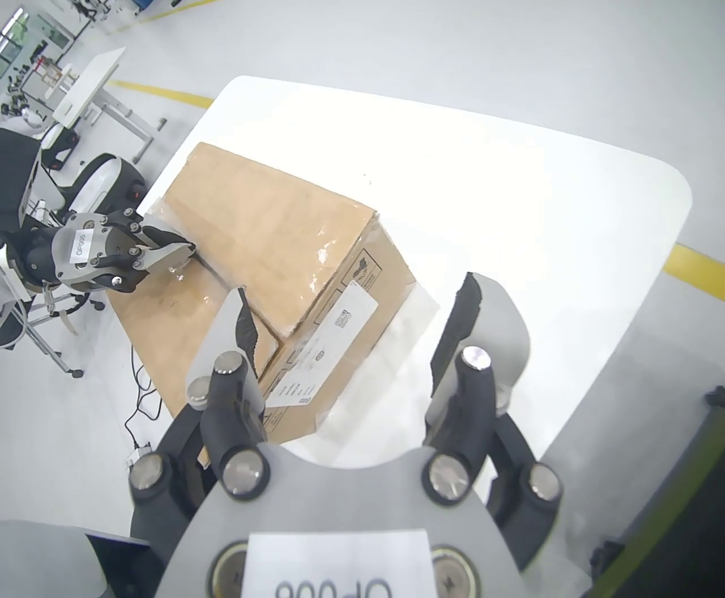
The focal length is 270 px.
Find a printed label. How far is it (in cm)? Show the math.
Location: (343, 323)
Opposite edges: (284, 406), (366, 291)
Apparent size = √((366 - 284)² + (406 - 291)²) = 141 px
Actual size ≈ 12.7 cm
Depth = focal length · actual size / apparent size = 270 · 12.7 / 141 = 24.3 cm
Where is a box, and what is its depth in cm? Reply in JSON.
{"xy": [315, 262], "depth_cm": 21.5}
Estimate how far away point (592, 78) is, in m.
0.898
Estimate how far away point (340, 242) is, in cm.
21.0
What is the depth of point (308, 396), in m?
0.272
